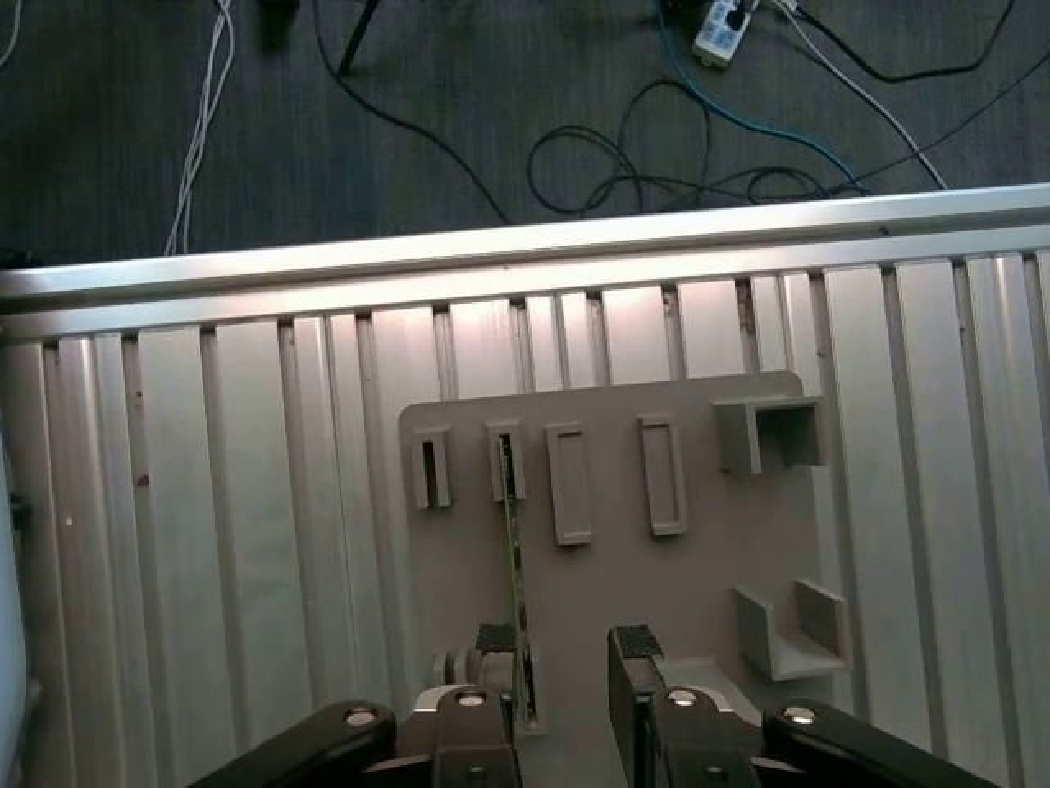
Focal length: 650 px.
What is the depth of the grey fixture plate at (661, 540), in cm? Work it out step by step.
Physical size ≈ 20.5 cm
Edges: (416, 603), (818, 567)
Size in the image = sqrt((818 - 416)^2 + (603 - 567)^2) = 404 px
Depth = focal length * physical size / size in the image = 650 * 20.5 / 404 = 33.0 cm
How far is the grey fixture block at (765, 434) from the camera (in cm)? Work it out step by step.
Physical size ≈ 4.7 cm
Edges: (719, 438), (820, 430)
Size in the image = sqrt((820 - 719)^2 + (438 - 430)^2) = 101 px
Depth = focal length * physical size / size in the image = 650 * 4.7 / 101 = 30.2 cm
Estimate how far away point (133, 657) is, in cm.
32.4
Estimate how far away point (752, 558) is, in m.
0.330
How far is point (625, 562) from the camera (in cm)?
32.7
